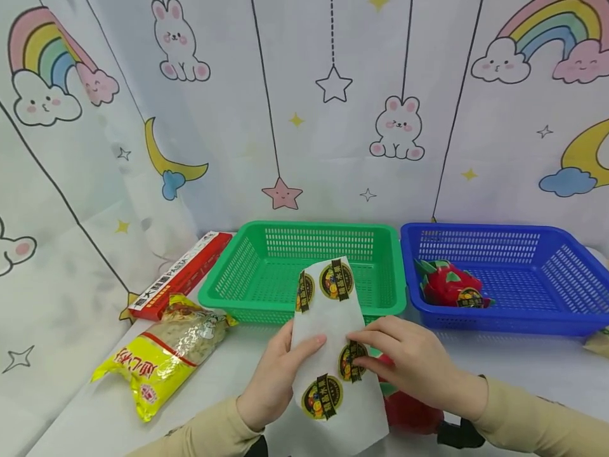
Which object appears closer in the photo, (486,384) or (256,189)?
(486,384)

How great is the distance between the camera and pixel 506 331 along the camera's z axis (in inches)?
20.23

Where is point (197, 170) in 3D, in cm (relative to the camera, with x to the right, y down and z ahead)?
(-25.8, -15.7, 76.0)

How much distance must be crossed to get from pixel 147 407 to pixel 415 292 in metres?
0.435

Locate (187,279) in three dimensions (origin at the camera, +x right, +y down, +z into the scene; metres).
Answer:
(-0.243, 0.120, 0.655)

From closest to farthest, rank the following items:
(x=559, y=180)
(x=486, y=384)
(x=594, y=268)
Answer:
(x=486, y=384)
(x=594, y=268)
(x=559, y=180)

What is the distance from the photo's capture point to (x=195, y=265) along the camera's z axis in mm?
691

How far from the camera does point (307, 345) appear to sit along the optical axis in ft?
1.065

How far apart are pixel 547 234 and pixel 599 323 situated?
0.211m

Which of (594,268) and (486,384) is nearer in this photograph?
(486,384)

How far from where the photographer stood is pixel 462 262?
65.2 centimetres

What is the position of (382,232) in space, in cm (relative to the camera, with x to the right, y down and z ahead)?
(16.8, 0.9, 63.2)

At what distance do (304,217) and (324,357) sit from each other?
19.35 inches

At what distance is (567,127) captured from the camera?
52.6 centimetres

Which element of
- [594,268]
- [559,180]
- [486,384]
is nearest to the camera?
[486,384]

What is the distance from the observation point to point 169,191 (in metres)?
0.720

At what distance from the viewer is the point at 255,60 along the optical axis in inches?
22.34

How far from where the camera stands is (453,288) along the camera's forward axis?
48.5 cm

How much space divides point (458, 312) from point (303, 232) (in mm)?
361

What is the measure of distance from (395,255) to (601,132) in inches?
18.49

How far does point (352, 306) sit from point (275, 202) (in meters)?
0.463

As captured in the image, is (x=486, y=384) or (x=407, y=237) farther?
(x=407, y=237)

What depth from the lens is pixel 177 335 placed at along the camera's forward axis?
52.1cm
